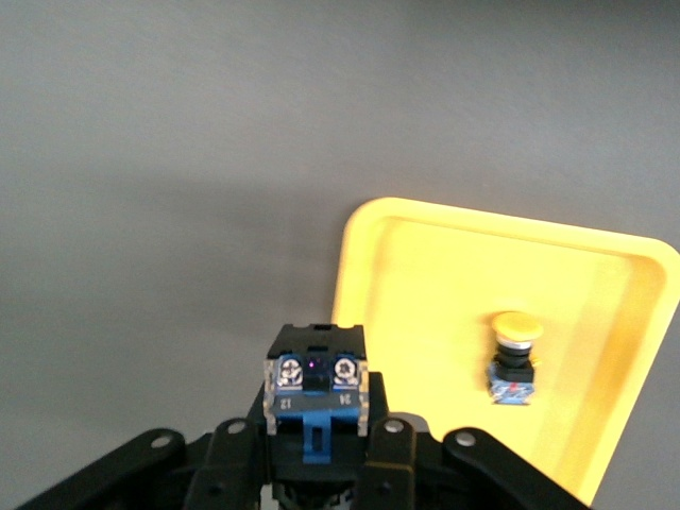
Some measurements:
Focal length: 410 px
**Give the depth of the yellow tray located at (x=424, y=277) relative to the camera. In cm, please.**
Roughly 36.5 centimeters from the viewpoint.

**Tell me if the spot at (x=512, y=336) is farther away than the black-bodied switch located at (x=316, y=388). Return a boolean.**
True

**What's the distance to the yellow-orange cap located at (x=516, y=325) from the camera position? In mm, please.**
The yellow-orange cap located at (x=516, y=325) sits about 347 millimeters away.

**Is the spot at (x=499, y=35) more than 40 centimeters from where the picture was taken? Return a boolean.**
False

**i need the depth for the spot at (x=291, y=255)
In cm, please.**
Its depth is about 38.0 centimeters.

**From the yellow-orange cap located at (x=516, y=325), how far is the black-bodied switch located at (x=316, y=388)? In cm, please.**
It's about 28.1 centimeters.

